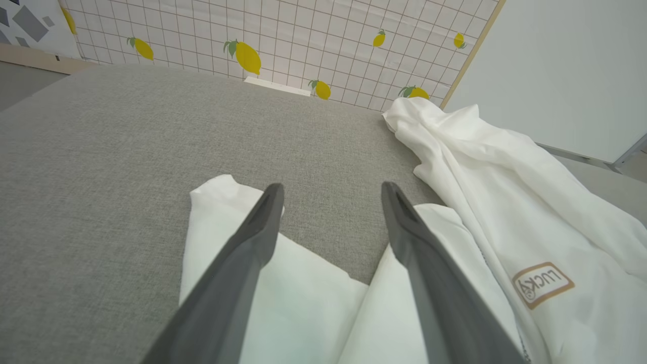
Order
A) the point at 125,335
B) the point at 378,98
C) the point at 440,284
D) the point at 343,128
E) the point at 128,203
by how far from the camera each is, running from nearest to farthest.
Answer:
1. the point at 440,284
2. the point at 125,335
3. the point at 128,203
4. the point at 343,128
5. the point at 378,98

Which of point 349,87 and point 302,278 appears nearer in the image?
point 302,278

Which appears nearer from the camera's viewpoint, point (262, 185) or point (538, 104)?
point (262, 185)

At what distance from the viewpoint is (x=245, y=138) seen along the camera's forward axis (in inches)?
9.53

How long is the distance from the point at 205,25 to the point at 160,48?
0.596ft

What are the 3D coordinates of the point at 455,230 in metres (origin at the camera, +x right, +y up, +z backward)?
(0.105, -0.045, -0.194)

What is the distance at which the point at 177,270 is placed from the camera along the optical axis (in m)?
0.143

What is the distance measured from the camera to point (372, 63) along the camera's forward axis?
78.1cm

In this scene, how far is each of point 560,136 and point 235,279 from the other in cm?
157.6

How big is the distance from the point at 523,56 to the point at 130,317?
4.141ft

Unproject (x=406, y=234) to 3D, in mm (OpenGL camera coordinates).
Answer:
(27, -20, -80)

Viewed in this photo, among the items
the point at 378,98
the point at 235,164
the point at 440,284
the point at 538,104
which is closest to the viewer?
the point at 440,284

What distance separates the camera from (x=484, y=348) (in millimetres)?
49

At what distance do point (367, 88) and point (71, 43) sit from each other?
3.248 feet

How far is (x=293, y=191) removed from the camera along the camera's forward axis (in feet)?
0.669

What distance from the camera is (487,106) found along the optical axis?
1.042 metres

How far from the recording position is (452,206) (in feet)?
0.716

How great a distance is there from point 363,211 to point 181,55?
865 millimetres

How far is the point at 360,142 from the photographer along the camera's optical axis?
28.2 centimetres

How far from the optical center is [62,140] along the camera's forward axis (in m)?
0.200

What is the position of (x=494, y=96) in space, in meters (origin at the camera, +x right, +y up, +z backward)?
(0.714, 0.319, -1.010)

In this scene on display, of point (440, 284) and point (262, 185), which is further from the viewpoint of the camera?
point (262, 185)

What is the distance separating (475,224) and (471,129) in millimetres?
135
